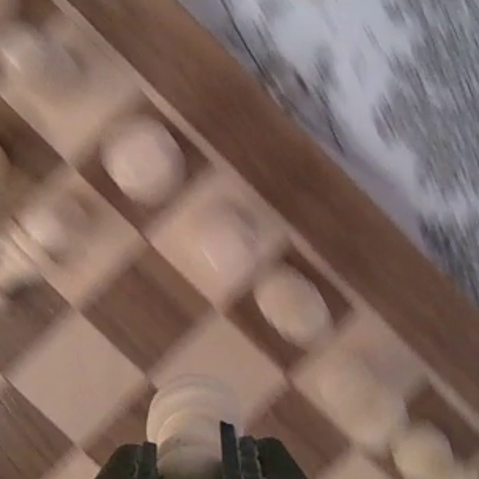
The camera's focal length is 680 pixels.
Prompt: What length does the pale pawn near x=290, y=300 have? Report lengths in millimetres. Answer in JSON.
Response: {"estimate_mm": 25}

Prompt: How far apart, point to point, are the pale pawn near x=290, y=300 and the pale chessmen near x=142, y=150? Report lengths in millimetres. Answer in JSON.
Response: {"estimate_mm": 61}

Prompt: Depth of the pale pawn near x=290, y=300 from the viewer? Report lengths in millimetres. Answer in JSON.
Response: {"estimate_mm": 200}

